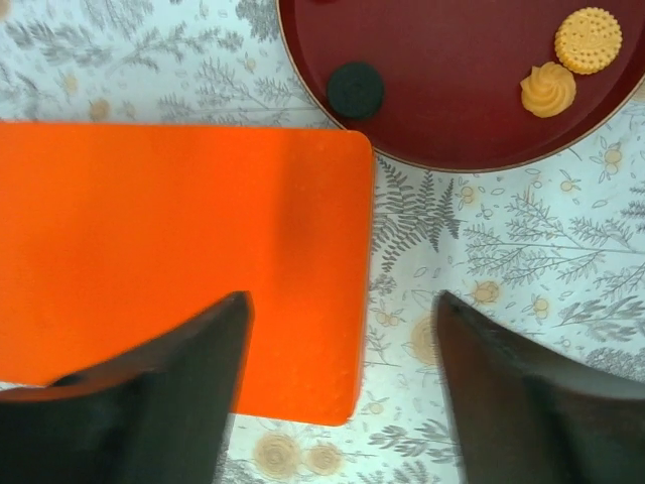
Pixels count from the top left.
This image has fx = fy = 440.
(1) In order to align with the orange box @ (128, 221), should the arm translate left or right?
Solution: left
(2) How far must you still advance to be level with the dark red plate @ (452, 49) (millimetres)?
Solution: 270 mm
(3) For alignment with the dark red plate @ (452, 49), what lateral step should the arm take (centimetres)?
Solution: right 9.1 cm
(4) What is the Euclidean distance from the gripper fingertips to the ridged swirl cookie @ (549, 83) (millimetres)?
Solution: 286 mm
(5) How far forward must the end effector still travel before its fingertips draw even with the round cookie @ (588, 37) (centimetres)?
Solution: 25.4 cm
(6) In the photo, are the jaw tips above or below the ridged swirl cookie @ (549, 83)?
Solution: below
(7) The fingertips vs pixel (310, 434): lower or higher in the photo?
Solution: higher
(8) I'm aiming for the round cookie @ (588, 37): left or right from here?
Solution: right
